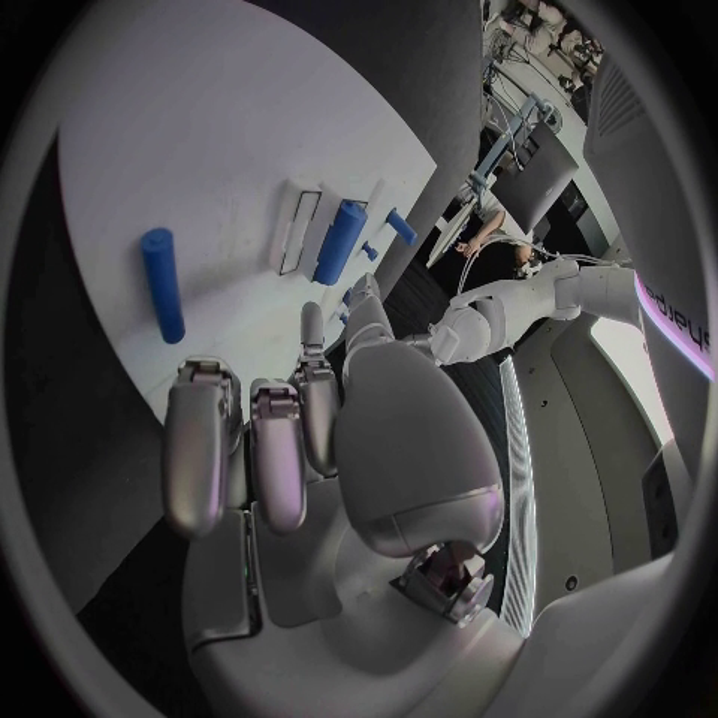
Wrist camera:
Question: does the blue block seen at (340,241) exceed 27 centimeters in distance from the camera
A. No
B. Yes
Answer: A

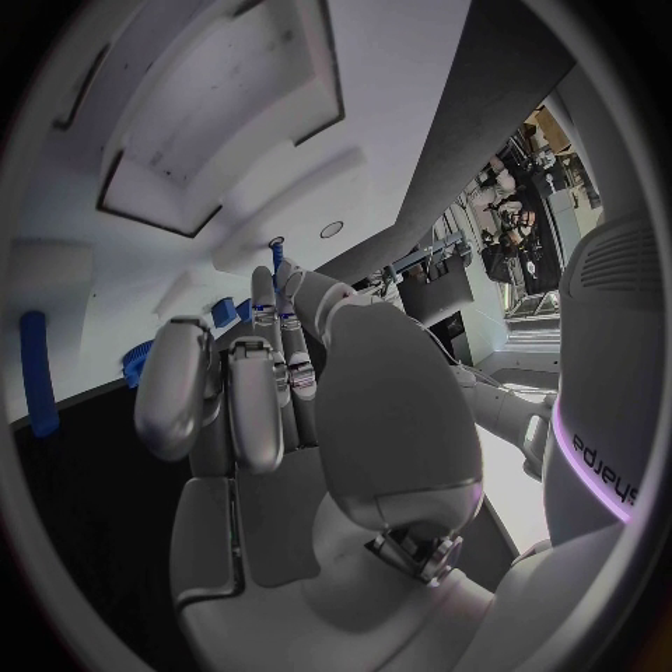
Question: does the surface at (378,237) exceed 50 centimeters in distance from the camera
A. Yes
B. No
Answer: B

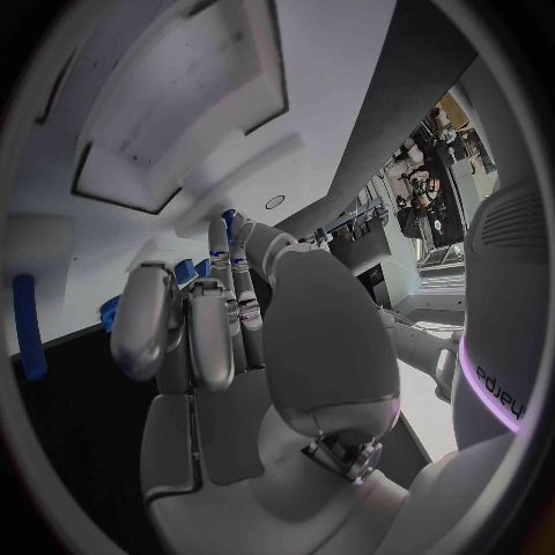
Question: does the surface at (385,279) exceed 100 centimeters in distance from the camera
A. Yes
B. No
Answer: A

